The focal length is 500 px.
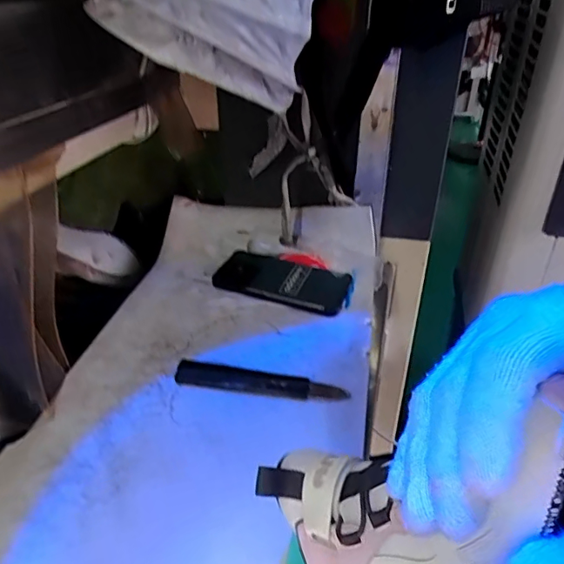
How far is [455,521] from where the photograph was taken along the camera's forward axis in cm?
18.8

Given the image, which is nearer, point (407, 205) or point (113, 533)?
point (113, 533)

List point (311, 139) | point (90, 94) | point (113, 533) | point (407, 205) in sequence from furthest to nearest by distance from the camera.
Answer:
point (407, 205), point (311, 139), point (90, 94), point (113, 533)

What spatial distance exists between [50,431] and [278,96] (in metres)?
0.378

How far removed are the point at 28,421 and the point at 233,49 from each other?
373mm

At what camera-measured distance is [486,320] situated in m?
0.241

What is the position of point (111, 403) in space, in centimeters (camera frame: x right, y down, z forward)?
(-16.0, 11.4, 47.1)

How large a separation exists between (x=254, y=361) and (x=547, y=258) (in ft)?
1.592

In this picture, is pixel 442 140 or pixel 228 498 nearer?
pixel 228 498

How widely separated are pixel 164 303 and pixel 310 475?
0.359 metres

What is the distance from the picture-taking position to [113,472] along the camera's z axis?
1.339ft

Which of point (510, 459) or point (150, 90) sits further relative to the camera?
point (150, 90)

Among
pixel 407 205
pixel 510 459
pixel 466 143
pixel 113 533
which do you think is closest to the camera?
pixel 510 459

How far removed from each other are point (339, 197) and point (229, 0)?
28.4 centimetres

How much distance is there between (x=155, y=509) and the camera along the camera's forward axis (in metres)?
0.387

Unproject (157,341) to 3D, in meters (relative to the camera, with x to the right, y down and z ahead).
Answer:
(-0.138, 0.066, 0.551)

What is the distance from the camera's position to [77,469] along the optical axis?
408 mm

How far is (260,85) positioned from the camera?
0.470 metres

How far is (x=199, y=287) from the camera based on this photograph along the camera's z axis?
628 millimetres

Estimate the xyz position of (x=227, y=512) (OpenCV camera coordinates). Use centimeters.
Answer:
(-4.2, 17.8, 38.5)

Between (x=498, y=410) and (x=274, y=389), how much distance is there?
31.3 centimetres

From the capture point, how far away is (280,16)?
426 mm

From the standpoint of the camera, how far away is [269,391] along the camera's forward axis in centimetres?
48.0
